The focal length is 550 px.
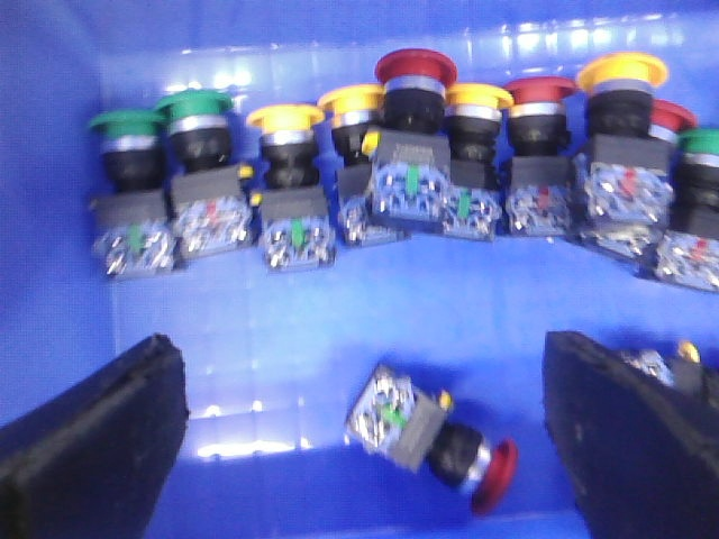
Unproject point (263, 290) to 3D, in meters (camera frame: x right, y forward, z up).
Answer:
(-0.051, 0.288, -0.024)

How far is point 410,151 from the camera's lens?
240 millimetres

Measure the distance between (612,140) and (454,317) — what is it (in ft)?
0.374

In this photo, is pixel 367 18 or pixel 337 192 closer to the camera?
pixel 337 192

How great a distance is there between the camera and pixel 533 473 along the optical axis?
284 mm

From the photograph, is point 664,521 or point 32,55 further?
point 32,55

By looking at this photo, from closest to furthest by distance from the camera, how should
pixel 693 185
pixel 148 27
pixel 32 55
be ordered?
pixel 32 55, pixel 693 185, pixel 148 27

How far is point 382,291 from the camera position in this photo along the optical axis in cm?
29.1

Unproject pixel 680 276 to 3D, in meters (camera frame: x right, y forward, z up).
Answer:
(0.154, 0.268, -0.016)

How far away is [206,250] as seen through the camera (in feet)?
0.868

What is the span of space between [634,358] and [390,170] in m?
0.151

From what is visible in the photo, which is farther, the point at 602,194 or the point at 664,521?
the point at 602,194

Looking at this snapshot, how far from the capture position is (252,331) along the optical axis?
0.941 ft

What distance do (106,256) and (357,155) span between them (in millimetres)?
128

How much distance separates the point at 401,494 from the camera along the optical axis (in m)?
0.283

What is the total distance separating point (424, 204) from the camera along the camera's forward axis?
0.775 feet

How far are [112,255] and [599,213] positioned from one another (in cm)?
22.1

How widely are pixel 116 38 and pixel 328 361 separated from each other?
0.201 metres

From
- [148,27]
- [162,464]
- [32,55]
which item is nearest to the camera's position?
[162,464]

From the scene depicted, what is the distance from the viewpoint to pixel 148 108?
0.289 metres

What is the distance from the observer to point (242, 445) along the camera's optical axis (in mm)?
285

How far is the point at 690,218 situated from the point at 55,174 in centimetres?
28.9

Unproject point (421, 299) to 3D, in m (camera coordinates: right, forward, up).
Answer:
(0.033, 0.291, -0.029)
